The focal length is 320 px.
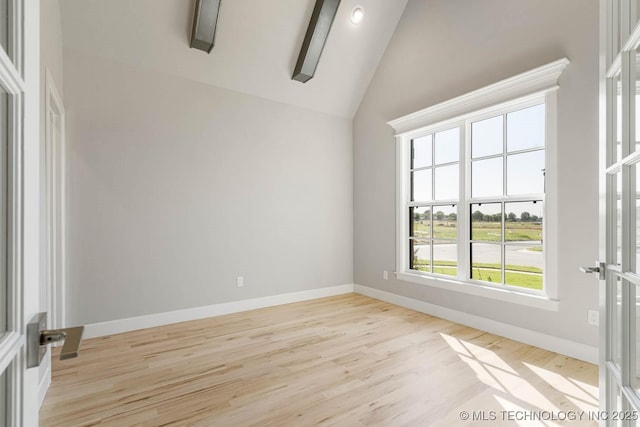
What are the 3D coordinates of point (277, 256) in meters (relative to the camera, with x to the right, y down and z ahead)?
(-0.56, 0.56, 4.21)

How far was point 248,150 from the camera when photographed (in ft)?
13.1

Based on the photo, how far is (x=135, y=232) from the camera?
10.9ft

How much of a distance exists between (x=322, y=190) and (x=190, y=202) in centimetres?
183

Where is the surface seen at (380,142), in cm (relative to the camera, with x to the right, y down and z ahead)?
(84, -98, 445)

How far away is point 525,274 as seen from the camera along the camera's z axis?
3002mm

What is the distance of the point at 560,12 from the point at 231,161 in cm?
345

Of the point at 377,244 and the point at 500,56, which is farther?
the point at 377,244

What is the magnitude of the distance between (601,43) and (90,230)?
12.7 feet

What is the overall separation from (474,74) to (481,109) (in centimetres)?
39

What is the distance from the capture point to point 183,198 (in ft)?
11.7

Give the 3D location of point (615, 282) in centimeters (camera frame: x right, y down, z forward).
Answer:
(106, 25, 115)

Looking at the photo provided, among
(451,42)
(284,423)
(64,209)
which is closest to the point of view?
(284,423)

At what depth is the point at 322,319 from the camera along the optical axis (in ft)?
11.8

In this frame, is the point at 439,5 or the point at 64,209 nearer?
the point at 64,209

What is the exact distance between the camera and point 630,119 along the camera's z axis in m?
1.04

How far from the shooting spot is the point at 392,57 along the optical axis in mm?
4191

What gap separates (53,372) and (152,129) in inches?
91.2

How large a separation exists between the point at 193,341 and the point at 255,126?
8.41 ft

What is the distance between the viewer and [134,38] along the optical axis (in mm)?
3158

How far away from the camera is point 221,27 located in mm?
3385

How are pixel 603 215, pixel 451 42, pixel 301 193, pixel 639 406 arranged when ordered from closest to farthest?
pixel 639 406
pixel 603 215
pixel 451 42
pixel 301 193
